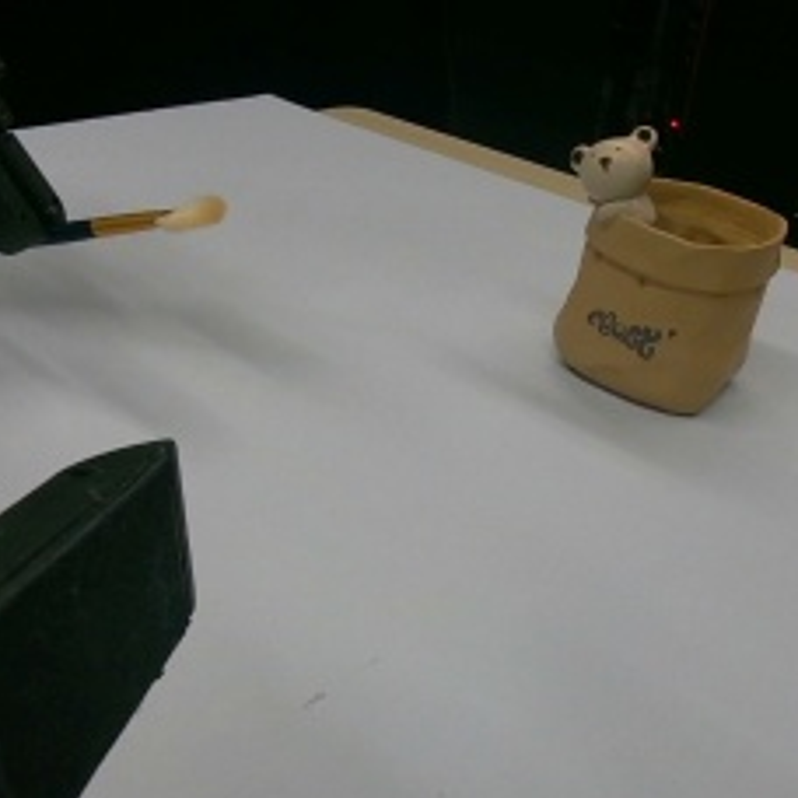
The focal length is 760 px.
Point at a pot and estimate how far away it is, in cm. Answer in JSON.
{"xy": [666, 299], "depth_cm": 29.3}
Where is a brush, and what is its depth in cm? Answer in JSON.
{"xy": [141, 222], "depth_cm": 28.6}
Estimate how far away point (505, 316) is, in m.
0.384
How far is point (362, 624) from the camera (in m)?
0.222
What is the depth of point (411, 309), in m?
0.382
